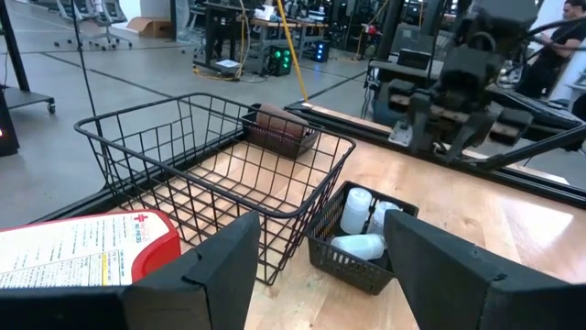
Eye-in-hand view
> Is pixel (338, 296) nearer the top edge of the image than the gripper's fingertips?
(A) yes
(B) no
B
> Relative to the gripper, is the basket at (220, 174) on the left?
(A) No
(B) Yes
B
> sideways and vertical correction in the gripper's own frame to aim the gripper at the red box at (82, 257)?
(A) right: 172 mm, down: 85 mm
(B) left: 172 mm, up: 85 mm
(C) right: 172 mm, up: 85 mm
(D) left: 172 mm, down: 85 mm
D
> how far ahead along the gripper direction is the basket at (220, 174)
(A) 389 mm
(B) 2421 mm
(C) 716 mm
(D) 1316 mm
A
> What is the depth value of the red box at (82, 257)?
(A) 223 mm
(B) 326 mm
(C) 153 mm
A
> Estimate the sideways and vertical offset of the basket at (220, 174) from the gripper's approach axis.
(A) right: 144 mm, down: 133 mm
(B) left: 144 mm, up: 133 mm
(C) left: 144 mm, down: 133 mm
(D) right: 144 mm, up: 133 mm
C
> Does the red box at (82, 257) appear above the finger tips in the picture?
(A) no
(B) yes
A
